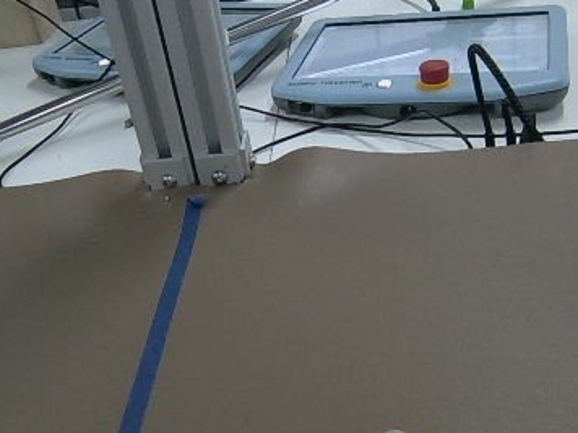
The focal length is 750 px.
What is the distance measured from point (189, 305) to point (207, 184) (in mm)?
112

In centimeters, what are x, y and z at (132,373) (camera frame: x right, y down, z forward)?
(-7.8, 7.9, 37.2)

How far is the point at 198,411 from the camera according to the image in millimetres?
346

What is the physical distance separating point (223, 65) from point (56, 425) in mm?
225

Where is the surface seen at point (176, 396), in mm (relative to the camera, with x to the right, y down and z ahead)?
(-54, 86, 355)

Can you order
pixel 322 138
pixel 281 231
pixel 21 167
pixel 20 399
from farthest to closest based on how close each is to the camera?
1. pixel 21 167
2. pixel 322 138
3. pixel 281 231
4. pixel 20 399

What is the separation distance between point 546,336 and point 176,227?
9.14 inches

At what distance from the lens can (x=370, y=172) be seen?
49.2 centimetres

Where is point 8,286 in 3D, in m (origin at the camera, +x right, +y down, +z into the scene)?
(-0.167, 0.042, 0.449)

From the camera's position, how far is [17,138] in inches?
33.71

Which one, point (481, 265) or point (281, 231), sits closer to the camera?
point (481, 265)

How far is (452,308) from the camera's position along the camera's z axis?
1.234ft

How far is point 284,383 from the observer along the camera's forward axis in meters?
0.352

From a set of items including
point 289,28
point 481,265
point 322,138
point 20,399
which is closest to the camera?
point 20,399

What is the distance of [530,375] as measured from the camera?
0.333 meters

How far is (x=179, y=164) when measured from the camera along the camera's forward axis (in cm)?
48.9

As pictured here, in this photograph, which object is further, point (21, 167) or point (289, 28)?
point (289, 28)

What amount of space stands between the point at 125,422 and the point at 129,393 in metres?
0.018

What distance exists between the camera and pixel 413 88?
73.5 cm

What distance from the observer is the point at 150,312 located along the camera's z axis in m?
0.410

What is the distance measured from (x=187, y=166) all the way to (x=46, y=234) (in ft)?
0.333

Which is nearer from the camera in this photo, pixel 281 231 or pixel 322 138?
pixel 281 231

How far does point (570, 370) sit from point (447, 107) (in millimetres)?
439
